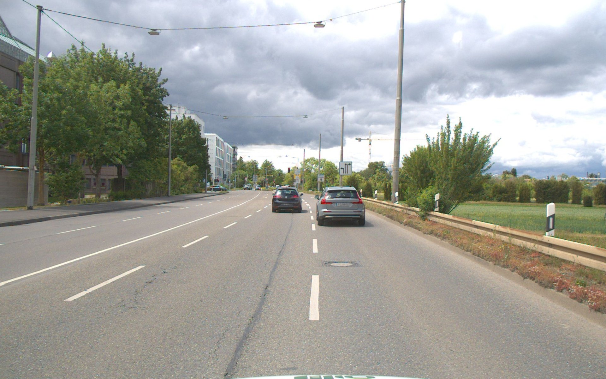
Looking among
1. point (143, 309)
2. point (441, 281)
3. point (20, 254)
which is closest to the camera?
point (143, 309)

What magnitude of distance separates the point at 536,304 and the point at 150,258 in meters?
7.30

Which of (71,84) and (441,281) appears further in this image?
(71,84)

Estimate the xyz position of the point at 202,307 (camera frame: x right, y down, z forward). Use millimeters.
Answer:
(-1334, 1461, 6455)

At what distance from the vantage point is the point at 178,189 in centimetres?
6981

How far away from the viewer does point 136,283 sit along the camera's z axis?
8.01 meters

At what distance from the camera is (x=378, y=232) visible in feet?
54.9

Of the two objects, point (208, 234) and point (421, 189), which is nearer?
point (208, 234)

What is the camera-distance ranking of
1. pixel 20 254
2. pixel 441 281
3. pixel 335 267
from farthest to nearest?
pixel 20 254 → pixel 335 267 → pixel 441 281

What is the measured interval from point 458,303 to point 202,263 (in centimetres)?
522

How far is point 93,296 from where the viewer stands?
22.9ft

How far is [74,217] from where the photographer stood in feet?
79.3

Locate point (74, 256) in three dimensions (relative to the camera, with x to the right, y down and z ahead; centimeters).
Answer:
(-494, 141, 1079)

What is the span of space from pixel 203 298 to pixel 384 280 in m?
3.00

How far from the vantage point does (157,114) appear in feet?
195

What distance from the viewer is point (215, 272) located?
9001 millimetres

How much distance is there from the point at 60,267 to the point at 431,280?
658 centimetres

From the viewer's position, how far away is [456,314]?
6.08 m

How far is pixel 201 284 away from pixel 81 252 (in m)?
5.00

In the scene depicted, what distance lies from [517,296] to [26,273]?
7829 millimetres

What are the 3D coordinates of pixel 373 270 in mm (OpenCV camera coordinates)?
(1200, 1475, 9348)

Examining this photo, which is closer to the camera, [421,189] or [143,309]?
[143,309]

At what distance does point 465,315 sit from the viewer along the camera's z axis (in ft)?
20.1
